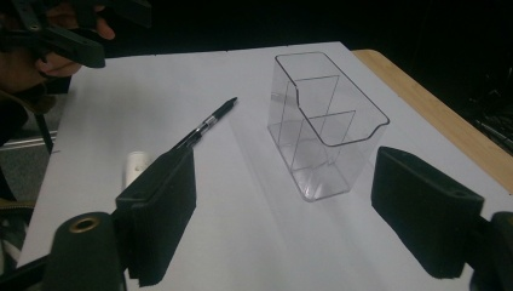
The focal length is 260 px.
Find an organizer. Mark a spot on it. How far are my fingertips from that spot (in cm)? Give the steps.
Where the fingertips would meet: at (277, 160), depth ≈ 11.2 cm
Organizer: at (327, 125), depth ≈ 26.8 cm
Forward = object depth - fingertip depth = 26.8 - 11.2 = 15.6 cm
Right of the fingertips ≈ 6.3 cm
Down from the fingertips ≈ -2.7 cm
Total distance = sqrt(forward^2 + right^2 + down^2) = sqrt(15.6^2 + 6.3^2 + (-2.7)^2) = 17.0 cm
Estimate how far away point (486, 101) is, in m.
1.54
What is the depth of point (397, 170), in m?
0.09
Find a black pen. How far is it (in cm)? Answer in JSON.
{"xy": [192, 137], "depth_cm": 32.3}
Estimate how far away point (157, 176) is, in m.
0.07
